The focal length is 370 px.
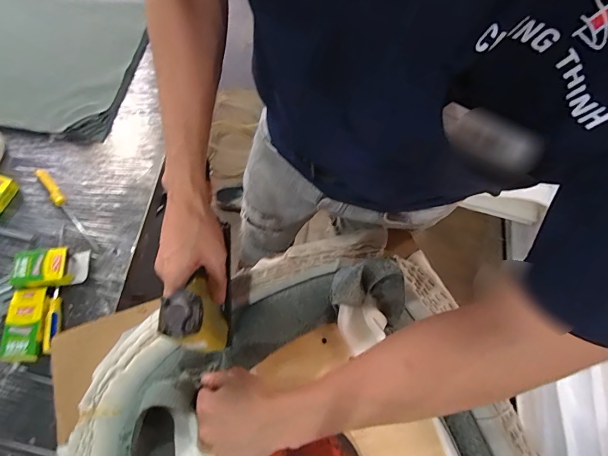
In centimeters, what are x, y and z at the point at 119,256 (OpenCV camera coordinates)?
(-43.4, 6.6, 83.3)

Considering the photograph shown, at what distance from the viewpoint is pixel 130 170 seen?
0.94 metres

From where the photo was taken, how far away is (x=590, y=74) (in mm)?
173

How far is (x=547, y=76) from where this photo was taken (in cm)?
19.0

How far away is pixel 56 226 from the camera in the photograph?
2.812ft

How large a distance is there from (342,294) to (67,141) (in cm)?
92.1

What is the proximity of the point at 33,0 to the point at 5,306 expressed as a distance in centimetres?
114.0

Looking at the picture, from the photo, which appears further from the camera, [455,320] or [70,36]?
[70,36]

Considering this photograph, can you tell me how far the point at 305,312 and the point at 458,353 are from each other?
0.24 m

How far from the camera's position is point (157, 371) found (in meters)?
0.47

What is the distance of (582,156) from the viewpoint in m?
0.20

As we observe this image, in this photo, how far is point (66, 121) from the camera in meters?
0.97

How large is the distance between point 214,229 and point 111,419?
0.28 metres

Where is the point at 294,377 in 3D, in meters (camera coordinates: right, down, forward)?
(-0.014, 0.194, 0.481)

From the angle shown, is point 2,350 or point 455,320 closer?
point 455,320

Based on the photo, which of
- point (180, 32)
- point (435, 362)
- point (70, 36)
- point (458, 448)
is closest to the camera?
point (435, 362)

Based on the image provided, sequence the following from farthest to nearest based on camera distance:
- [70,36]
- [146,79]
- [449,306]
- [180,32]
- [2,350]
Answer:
[70,36]
[146,79]
[2,350]
[449,306]
[180,32]

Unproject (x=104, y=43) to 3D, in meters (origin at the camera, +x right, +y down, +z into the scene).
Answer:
(-0.719, -0.662, 1.271)

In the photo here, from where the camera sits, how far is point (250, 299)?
51.0cm

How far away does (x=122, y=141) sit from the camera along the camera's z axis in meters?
0.97

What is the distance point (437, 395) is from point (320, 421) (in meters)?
0.12

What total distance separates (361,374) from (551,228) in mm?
192
